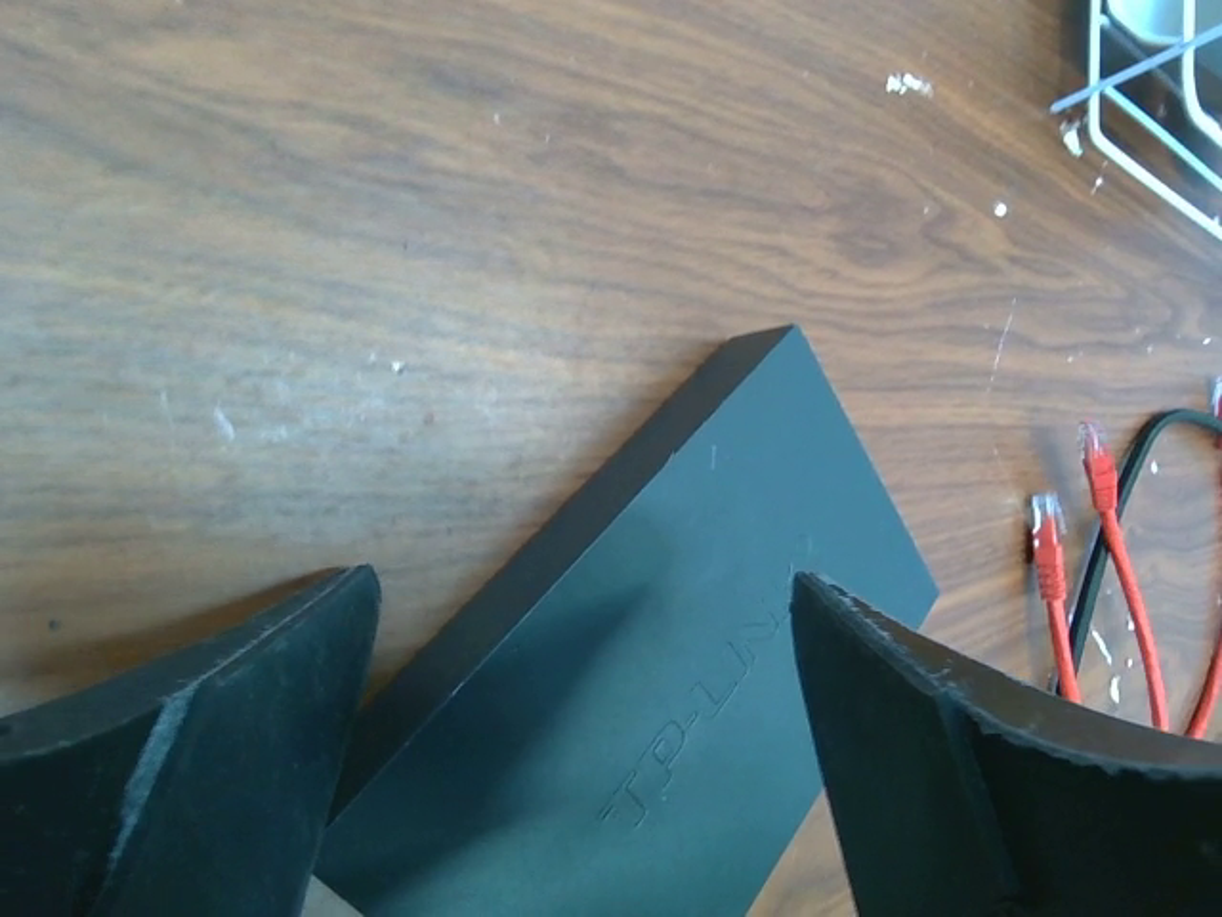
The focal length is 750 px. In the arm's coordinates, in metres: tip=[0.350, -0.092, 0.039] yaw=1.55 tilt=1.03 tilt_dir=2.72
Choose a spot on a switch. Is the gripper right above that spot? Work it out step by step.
Switch: pixel (669, 650)
Spot straight below the gripper: (569, 585)
Offset right in the picture ≈ 0.025 m
Offset up in the picture ≈ -0.016 m
Picture right, in the arm's axes = (cos(yaw), sin(yaw)) = (cos(1.55), sin(1.55)) = (0.021, 1.000)
Picture up, in the arm's axes = (-sin(yaw), cos(yaw)) = (-1.000, 0.021)
Move = offset right × picture right + offset up × picture up = 0.025 × (0.021, 1.000) + (-0.016) × (-1.000, 0.021) = (0.017, 0.025) m
New position = tip + move = (0.350, -0.092) + (0.017, 0.025) = (0.367, -0.067) m
Distance to move = √(0.017² + 0.025²) = 0.030 m
Lined up (within 0.02 m)? 0.030 ≥ 0.02, so no
